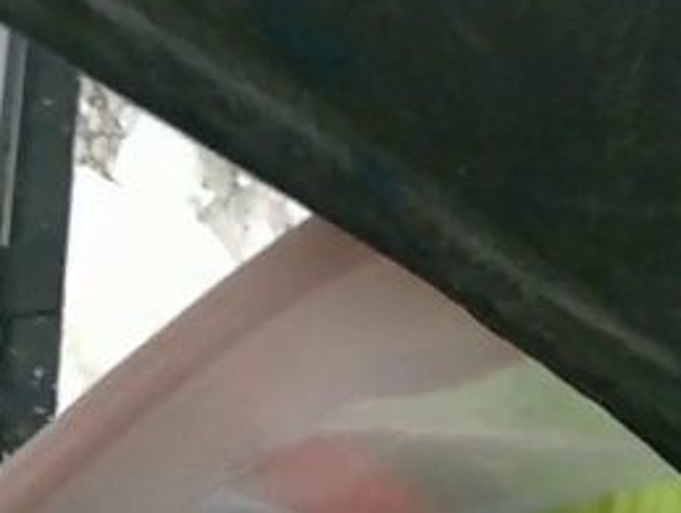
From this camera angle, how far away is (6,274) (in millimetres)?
425

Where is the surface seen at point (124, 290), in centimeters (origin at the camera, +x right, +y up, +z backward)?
(-8.5, -1.4, -41.4)

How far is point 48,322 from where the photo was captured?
0.411 meters

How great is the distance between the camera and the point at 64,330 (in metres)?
0.407

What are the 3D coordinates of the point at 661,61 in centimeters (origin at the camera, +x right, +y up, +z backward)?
(1.6, 1.0, -5.2)

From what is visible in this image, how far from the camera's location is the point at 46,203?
441 mm

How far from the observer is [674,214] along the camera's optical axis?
0.054 m

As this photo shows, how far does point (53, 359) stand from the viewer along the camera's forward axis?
0.403 m

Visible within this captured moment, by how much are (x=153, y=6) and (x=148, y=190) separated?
0.395 metres

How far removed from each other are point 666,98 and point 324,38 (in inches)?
0.69

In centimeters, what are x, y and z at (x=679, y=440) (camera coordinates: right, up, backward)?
(2.0, -1.1, -5.8)

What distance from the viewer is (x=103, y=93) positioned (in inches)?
18.36

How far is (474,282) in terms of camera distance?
0.178 feet

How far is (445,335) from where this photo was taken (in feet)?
0.234
